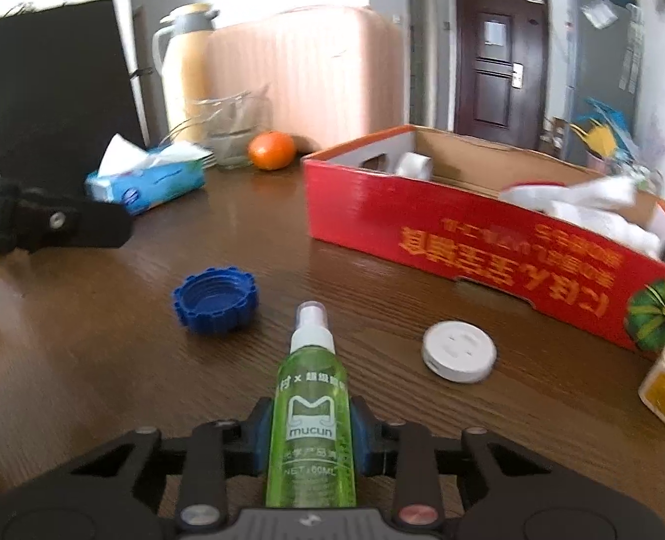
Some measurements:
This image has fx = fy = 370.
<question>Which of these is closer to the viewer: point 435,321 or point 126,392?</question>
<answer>Point 126,392, I think.</answer>
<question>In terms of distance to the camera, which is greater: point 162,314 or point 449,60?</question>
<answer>Point 449,60 is more distant.</answer>
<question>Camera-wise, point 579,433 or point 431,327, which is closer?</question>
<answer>Point 579,433, I think.</answer>
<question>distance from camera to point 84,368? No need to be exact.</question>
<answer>Somewhere near 193 mm.</answer>
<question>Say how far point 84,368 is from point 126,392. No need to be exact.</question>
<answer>Close to 45 mm.</answer>
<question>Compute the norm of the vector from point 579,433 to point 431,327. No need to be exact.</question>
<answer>About 112 mm apart.</answer>
